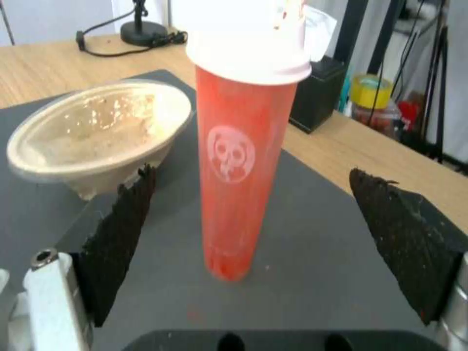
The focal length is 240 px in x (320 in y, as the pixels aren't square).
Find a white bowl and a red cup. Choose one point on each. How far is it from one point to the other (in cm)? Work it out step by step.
White bowl: pixel (88, 142), depth ≈ 33.6 cm
Red cup: pixel (243, 117), depth ≈ 16.1 cm
Difference in the image plane ≈ 21.5 cm
Depth difference = 33.6 - 16.1 = 17.5 cm
Total distance = sqrt(difference in the image plane^2 + depth difference^2) = sqrt(21.5^2 + 17.5^2) = 27.7 cm
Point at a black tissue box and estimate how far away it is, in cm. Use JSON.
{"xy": [317, 95], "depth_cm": 46.4}
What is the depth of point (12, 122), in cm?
41.2
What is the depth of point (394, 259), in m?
0.094
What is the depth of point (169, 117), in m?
0.370
